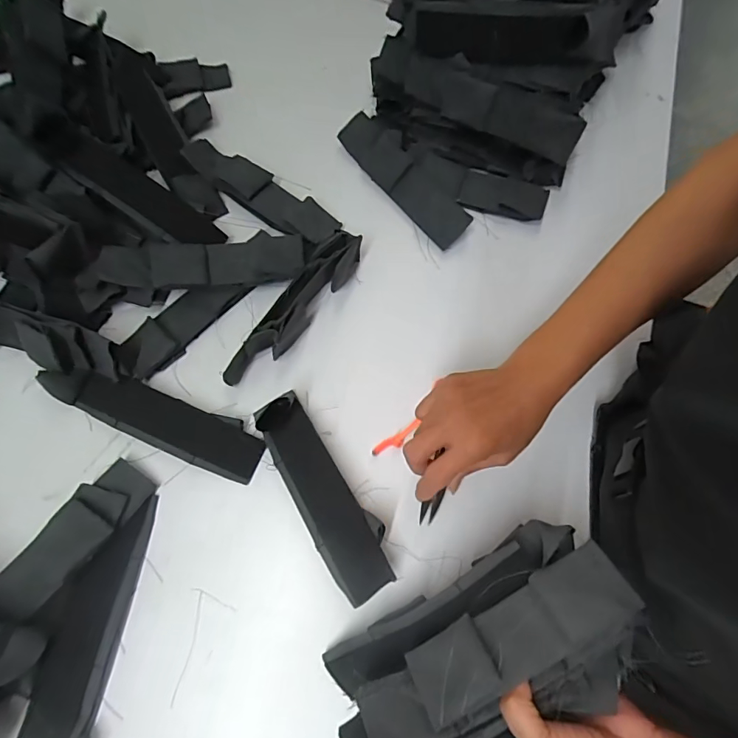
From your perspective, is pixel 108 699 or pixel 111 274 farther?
pixel 111 274

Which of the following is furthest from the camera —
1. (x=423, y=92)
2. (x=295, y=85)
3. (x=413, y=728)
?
(x=295, y=85)

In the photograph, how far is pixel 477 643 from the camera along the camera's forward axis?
289 millimetres

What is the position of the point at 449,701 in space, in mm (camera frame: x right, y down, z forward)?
(49, 203, 276)

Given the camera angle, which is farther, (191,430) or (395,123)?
(395,123)

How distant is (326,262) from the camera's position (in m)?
0.45

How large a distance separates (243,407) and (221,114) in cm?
42.2

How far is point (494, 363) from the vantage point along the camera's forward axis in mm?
498

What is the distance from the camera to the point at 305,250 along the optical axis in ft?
1.61

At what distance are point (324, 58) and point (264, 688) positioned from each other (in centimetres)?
70.5

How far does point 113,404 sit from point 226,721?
0.29 metres

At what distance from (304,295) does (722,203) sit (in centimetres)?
33.4

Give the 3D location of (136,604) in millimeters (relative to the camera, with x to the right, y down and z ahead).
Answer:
(-200, 202, 387)

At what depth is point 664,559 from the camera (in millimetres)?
259

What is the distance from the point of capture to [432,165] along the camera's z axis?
20.39 inches

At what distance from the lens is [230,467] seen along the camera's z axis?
0.42 m

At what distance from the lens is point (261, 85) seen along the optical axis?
613mm

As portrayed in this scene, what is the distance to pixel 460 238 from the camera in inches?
20.08

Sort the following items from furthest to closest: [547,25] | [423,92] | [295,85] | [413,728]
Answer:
[295,85], [423,92], [547,25], [413,728]

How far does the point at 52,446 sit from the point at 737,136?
1.975ft

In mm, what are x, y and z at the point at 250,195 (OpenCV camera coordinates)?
(-134, -196, 512)

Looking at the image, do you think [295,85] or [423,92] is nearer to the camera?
[423,92]

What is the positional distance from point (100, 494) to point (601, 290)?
0.44 meters
